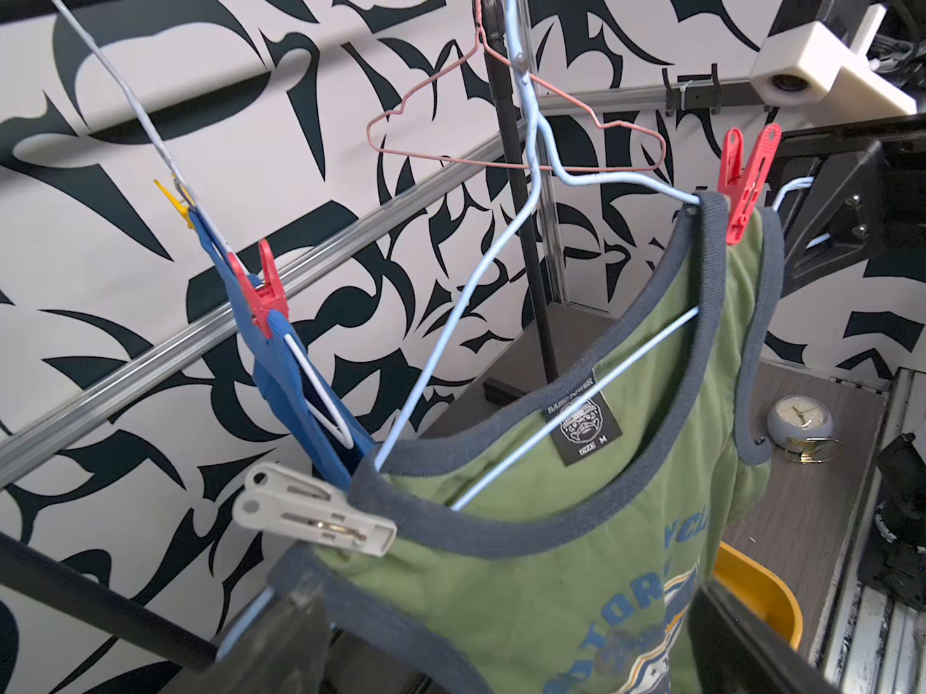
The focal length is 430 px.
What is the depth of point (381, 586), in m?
0.178
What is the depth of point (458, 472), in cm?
19.9
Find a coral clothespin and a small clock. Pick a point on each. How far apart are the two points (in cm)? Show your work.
Coral clothespin: pixel (741, 184), depth ≈ 22.8 cm
Small clock: pixel (801, 420), depth ≈ 68.0 cm
Difference in the image plane ≈ 38.8 cm
Depth difference = 68.0 − 22.8 = 45.2 cm
Straight-line distance = √(difference in the image plane² + depth difference²) = √(38.8² + 45.2²) = 59.6 cm
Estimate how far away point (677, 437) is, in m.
0.257
